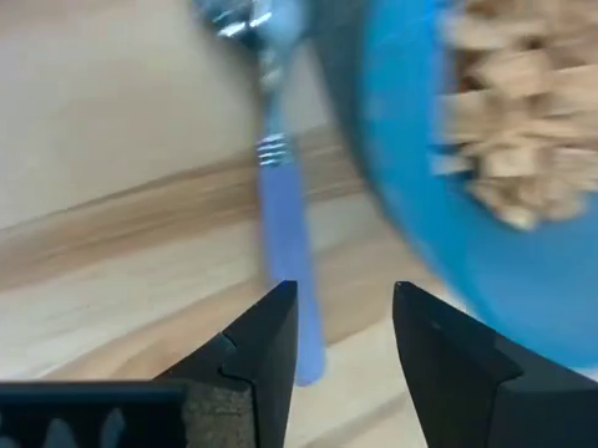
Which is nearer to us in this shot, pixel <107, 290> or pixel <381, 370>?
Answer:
Pixel <107, 290>.
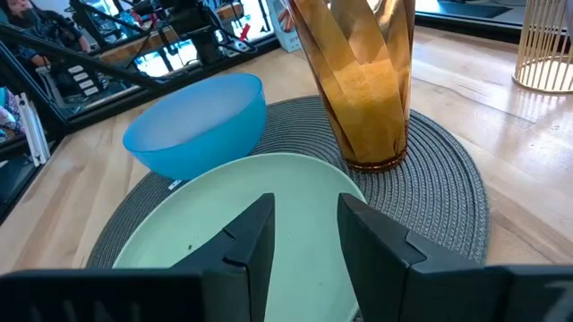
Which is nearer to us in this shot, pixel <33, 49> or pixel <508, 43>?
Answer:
Pixel <508, 43>.
